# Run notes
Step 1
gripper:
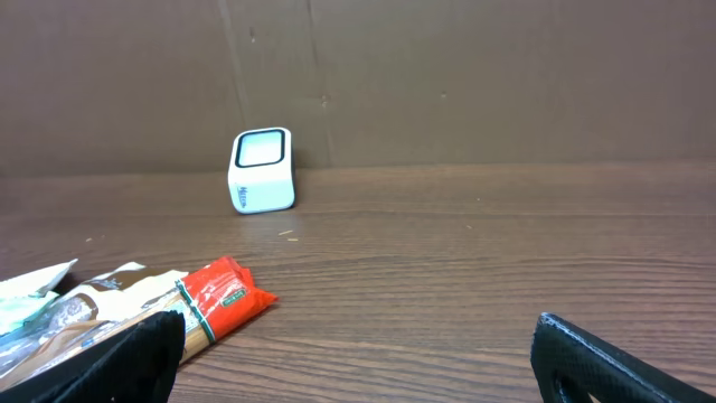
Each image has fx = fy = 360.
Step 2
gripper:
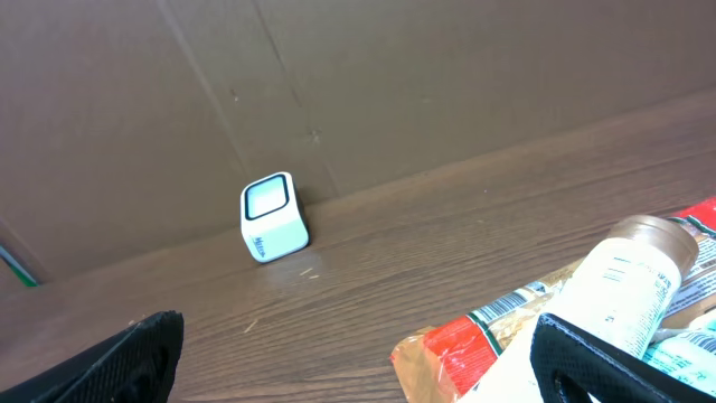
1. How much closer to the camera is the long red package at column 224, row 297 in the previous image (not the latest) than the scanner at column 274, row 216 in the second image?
20.5cm
